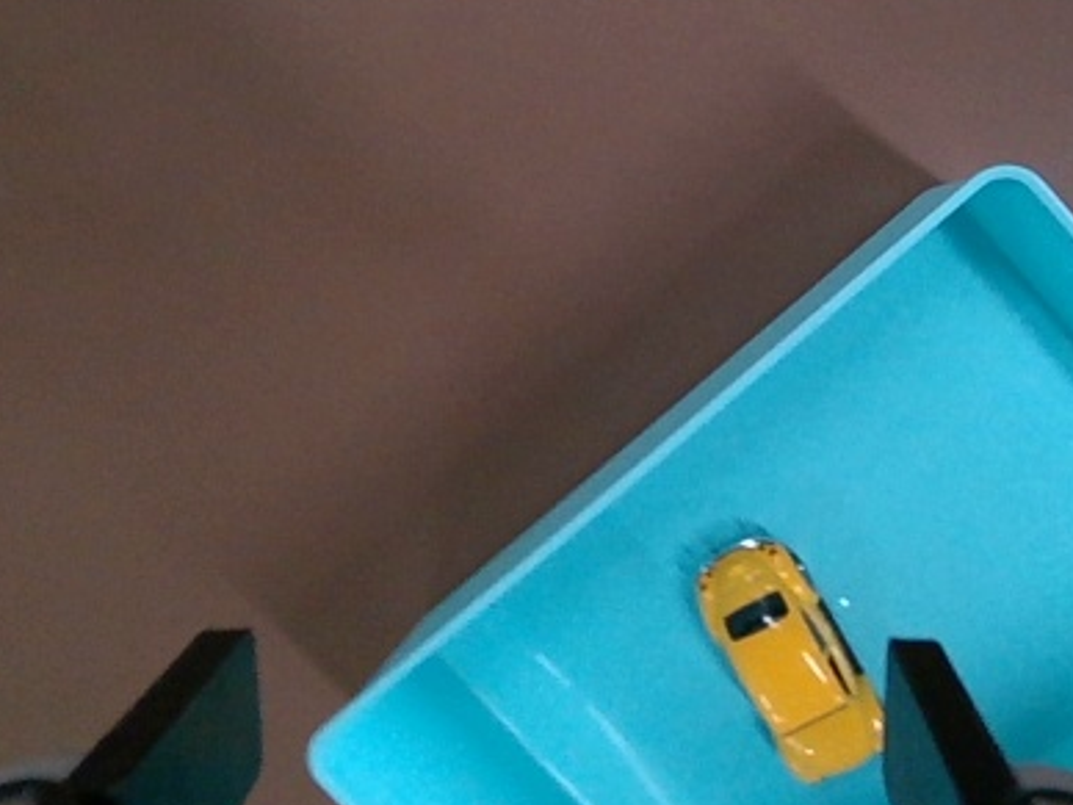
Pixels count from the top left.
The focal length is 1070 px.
At what distance from the camera does the teal bin appear?
(A) 25.2 in (B) 17.4 in (C) 36.6 in (D) 53.2 in
Answer: B
What is the maximum extent of the car?
(A) 7.6 in (B) 4.0 in (C) 28.3 in (D) 14.7 in
Answer: B
Planning a pinch grasp: is the car narrower than the 0.88 in finger gap?
(A) No (B) Yes
Answer: A
Give the depth of the car relative to the camera.
(A) 25.5 in (B) 58.5 in (C) 16.8 in (D) 38.6 in
Answer: C
